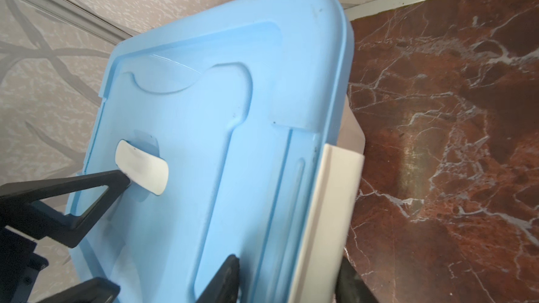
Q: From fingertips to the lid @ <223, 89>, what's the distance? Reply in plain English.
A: Right now, the lid @ <223, 89> is 9.5 cm from the gripper tips.
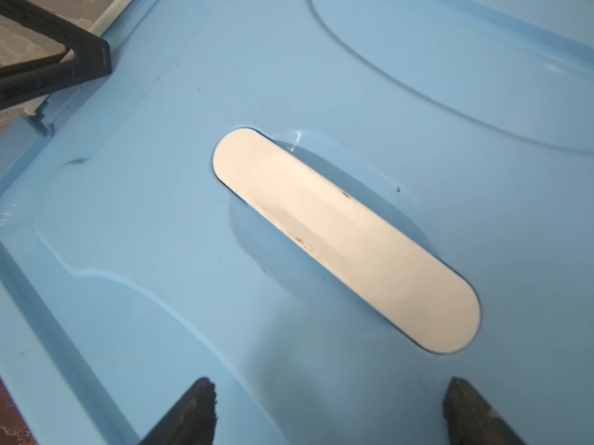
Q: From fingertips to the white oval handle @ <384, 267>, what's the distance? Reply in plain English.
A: Right now, the white oval handle @ <384, 267> is 3.9 cm from the gripper tips.
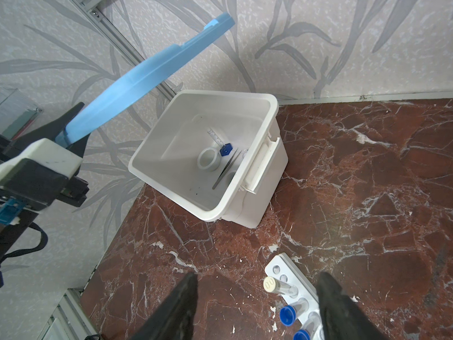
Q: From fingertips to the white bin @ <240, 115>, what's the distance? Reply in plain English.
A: Right now, the white bin @ <240, 115> is 39.1 cm from the gripper tips.
